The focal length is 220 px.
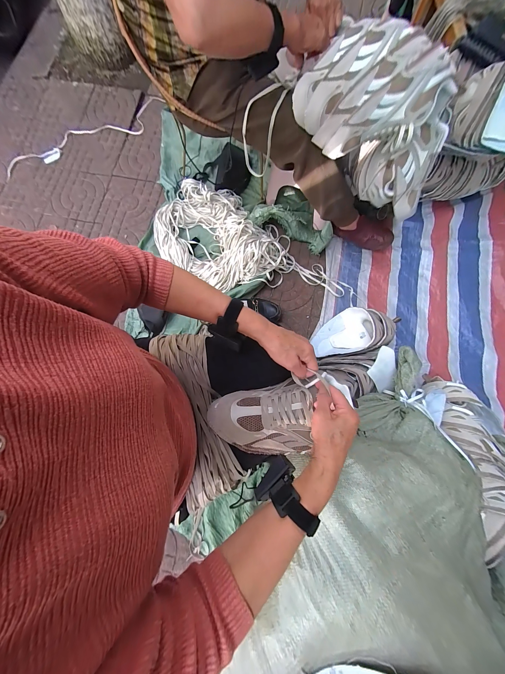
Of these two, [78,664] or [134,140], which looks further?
[134,140]

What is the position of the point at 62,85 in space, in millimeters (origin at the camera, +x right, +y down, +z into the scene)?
(-872, -1157, 1023)

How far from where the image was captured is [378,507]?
407 mm

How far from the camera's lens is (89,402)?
18.7cm

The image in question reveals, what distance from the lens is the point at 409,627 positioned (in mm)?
355

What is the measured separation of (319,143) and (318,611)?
0.949 metres

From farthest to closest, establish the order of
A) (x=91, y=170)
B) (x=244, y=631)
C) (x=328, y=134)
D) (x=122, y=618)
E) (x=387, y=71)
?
(x=91, y=170)
(x=328, y=134)
(x=387, y=71)
(x=244, y=631)
(x=122, y=618)

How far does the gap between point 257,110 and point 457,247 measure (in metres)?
0.854

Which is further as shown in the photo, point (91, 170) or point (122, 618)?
point (91, 170)

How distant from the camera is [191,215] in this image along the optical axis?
91.2 centimetres

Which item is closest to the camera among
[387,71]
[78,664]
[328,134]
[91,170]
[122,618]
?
[78,664]

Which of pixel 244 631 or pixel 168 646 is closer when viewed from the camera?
pixel 168 646

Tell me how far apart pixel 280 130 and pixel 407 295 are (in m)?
0.685

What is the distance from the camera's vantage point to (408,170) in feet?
1.782

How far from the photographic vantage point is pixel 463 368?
2.512ft

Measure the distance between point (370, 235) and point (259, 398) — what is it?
2.545ft

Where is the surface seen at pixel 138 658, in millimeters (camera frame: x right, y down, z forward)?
(-87, 246, 170)

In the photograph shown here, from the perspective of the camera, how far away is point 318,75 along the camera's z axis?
1.502ft

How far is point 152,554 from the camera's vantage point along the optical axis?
0.208 meters

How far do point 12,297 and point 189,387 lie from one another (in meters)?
0.288

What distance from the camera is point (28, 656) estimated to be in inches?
4.94

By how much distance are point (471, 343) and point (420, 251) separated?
381 mm

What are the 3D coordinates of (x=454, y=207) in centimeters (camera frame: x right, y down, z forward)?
(78.6, -50.2, 86.6)
